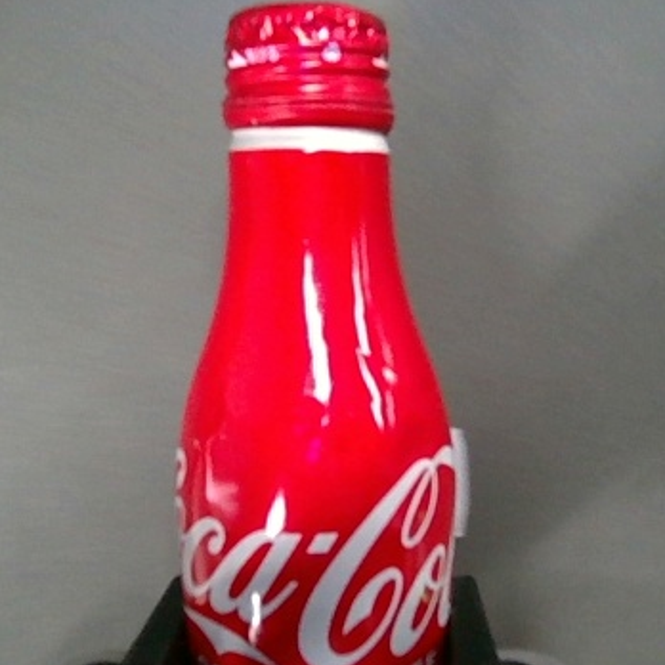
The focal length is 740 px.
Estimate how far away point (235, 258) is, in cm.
11.6
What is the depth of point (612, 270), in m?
0.18
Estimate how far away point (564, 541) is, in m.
0.19
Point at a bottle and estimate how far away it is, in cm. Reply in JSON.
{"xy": [316, 455], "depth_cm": 10.9}
